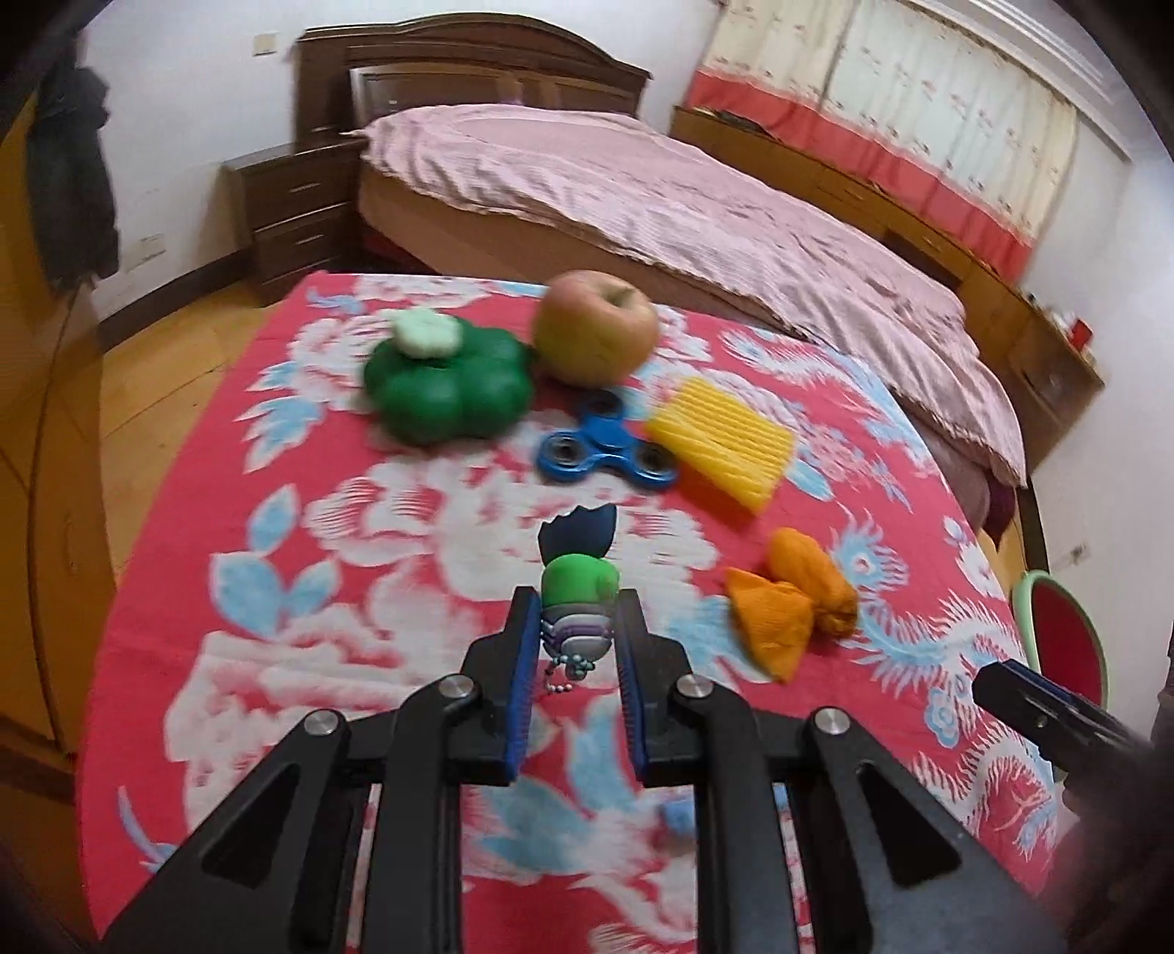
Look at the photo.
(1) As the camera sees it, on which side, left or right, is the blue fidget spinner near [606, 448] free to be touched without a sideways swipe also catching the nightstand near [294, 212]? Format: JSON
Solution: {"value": "right"}
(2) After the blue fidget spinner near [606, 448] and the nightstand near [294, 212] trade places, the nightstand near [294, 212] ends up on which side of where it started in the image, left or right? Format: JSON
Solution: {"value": "right"}
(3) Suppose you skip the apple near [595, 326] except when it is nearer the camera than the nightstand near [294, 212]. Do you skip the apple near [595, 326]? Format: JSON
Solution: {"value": "no"}
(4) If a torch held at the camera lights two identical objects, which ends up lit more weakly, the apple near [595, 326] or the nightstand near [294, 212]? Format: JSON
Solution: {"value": "the nightstand"}
